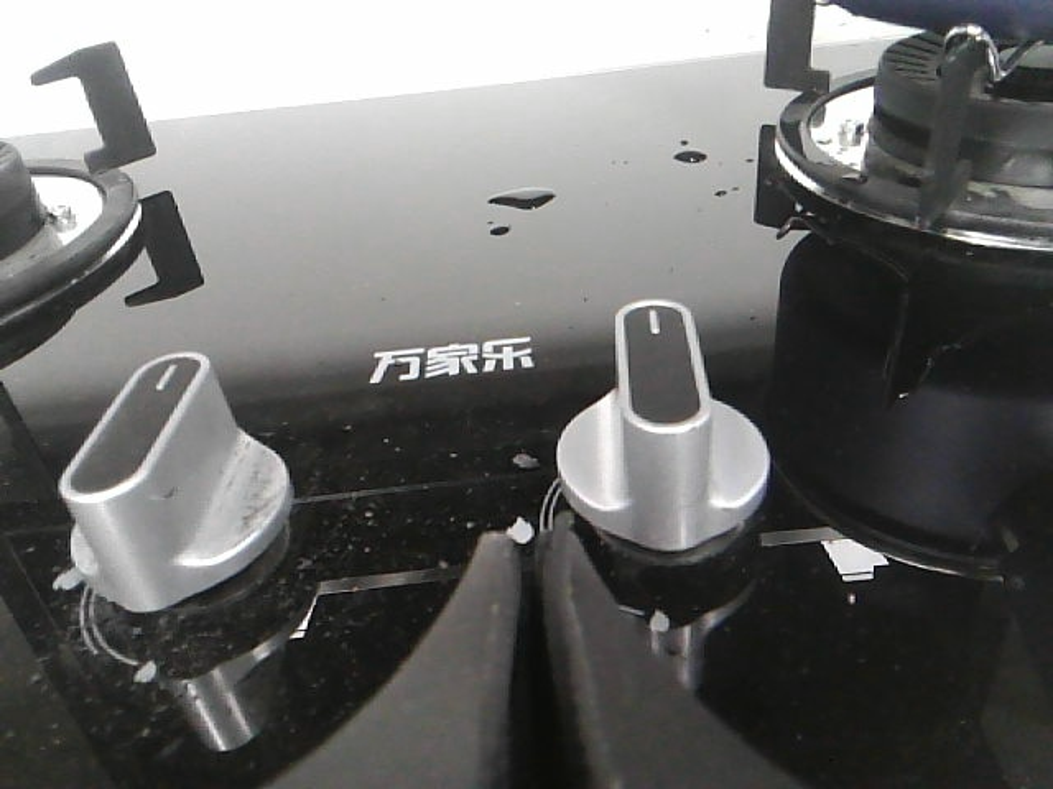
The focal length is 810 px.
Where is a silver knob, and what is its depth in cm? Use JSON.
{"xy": [662, 441], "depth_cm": 13.7}
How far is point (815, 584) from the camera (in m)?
0.16
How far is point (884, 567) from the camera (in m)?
0.16
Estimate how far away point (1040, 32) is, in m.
0.22
